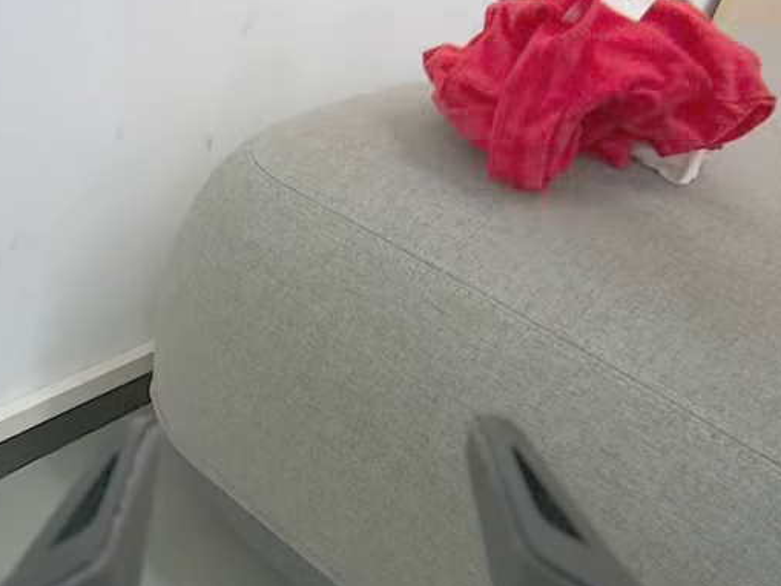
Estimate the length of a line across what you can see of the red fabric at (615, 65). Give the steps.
True size: about 15.0 cm
Edge pixels: (439, 108), (731, 38)
Apparent size = sqrt((731 - 439)^2 + (108 - 38)^2) = 300 px
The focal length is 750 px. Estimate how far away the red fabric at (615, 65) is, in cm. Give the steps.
Distance from the camera = focal length * true size / apparent size = 750 * 15.0 / 300 = 37.5 cm
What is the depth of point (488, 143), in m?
0.413
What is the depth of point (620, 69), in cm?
36.7
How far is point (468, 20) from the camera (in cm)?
83.4
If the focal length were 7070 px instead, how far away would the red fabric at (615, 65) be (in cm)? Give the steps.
Distance from the camera = focal length * true size / apparent size = 7070 * 15.0 / 300 = 353.5 cm
